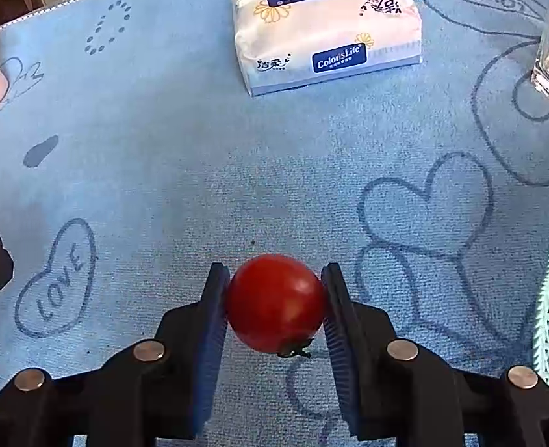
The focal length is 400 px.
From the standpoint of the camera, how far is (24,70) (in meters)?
0.38

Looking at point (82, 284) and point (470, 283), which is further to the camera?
point (82, 284)

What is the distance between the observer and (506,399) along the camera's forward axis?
0.204 ft

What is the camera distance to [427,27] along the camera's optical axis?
0.27 m

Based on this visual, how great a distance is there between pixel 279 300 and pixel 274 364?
7.7 cm

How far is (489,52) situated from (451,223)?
6.28 inches

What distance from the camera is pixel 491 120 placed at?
213 millimetres

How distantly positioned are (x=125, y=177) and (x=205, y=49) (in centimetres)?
13.5

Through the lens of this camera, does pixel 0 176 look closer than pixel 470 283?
No

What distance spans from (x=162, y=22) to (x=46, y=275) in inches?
10.06

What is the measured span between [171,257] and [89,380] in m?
0.14

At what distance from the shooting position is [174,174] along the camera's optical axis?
0.24 meters

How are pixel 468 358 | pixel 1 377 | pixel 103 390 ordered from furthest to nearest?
pixel 1 377, pixel 468 358, pixel 103 390

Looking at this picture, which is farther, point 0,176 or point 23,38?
point 23,38

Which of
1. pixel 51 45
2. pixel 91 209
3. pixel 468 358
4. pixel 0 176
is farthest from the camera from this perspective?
pixel 51 45

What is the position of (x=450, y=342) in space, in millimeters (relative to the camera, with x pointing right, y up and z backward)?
(77, -54, -160)

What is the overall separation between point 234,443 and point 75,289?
0.13 m

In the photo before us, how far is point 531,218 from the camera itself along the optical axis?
178mm

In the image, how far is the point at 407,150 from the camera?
8.43 inches

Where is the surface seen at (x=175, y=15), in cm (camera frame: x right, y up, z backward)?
(-9.5, 19.6, -33.5)

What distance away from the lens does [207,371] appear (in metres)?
0.08

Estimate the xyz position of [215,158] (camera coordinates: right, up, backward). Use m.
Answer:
(-0.036, 0.039, -0.240)

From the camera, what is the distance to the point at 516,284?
0.540 ft
